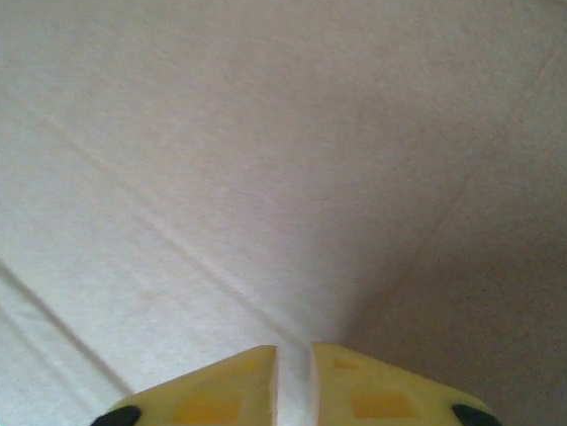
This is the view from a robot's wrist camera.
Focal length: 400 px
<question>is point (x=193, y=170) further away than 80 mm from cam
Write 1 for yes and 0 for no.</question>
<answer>1</answer>
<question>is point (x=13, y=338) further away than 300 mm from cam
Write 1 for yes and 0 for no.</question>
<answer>0</answer>
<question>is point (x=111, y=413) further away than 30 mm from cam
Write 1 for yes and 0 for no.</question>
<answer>1</answer>
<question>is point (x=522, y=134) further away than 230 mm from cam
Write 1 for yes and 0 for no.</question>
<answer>0</answer>
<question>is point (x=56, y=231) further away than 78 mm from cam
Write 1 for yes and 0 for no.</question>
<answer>1</answer>
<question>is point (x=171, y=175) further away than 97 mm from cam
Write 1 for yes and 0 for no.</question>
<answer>1</answer>
